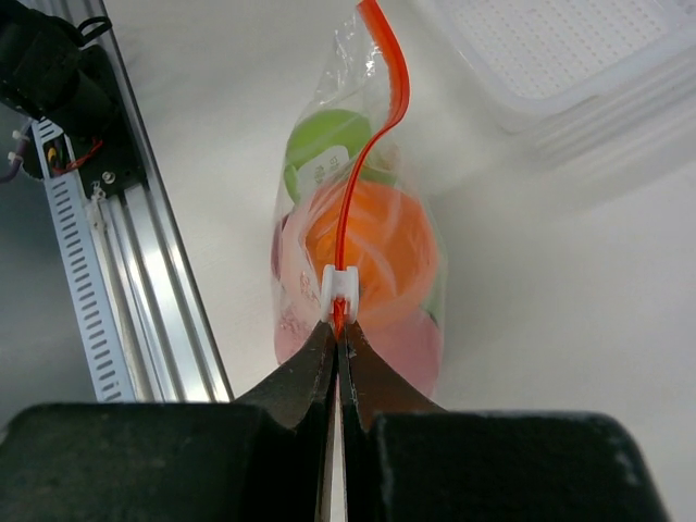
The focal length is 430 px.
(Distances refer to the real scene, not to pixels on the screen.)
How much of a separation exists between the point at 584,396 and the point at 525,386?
0.152ft

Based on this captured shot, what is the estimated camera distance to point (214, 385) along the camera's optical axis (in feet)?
1.327

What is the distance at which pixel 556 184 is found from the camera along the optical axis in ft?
1.289

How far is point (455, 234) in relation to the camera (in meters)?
0.398

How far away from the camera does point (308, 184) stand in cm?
23.4

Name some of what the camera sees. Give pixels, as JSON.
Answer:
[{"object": "orange strip", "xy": [346, 209]}]

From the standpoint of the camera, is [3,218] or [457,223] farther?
[3,218]

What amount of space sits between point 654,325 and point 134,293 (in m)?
0.487

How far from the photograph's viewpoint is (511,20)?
435mm

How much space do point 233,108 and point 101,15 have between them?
0.245 metres

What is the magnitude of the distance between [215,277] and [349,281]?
1.035ft

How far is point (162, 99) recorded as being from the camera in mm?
492

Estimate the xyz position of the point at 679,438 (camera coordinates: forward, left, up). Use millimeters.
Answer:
(330, -260, -136)

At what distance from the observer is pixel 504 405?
1.170 ft

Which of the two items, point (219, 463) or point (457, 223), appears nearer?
point (219, 463)

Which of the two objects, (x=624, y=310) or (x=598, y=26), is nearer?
(x=624, y=310)

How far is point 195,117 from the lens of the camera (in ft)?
1.570

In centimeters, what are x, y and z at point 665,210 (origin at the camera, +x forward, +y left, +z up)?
(37.1, -28.0, 4.8)
